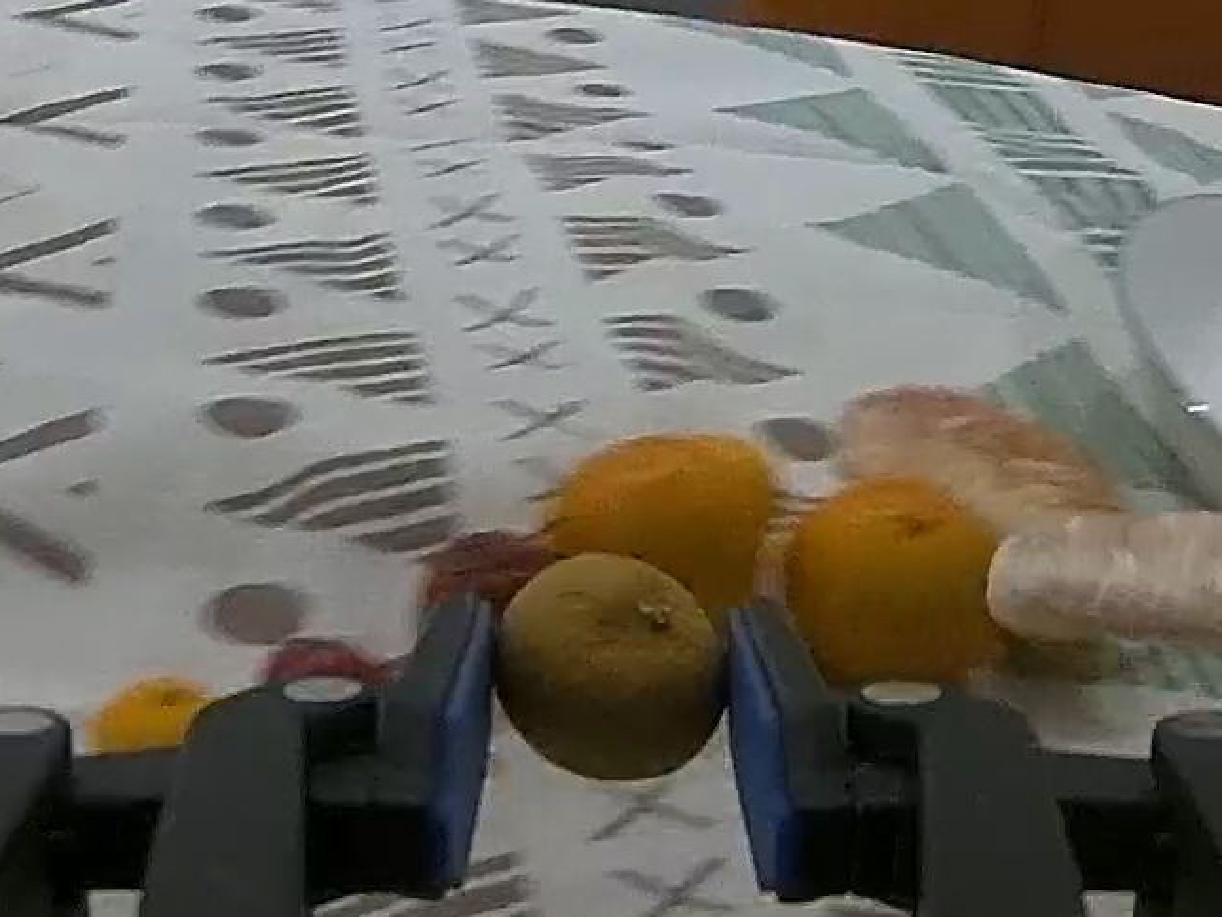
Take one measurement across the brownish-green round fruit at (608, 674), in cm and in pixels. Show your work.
True span ≈ 2.3 cm
Edges: (608, 557), (608, 779)
Span in pixels = 779 - 557 = 222 px
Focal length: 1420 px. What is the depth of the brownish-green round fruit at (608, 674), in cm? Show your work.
Depth = focal length · true span / span in pixels = 1420 · 2.3 / 222 = 14.7 cm
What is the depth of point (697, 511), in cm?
24.8
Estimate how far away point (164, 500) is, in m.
0.258
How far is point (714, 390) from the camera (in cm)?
32.5
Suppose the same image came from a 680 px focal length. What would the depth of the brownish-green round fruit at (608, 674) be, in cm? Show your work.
Depth = focal length · true span / span in pixels = 680 · 2.3 / 222 = 7.0 cm
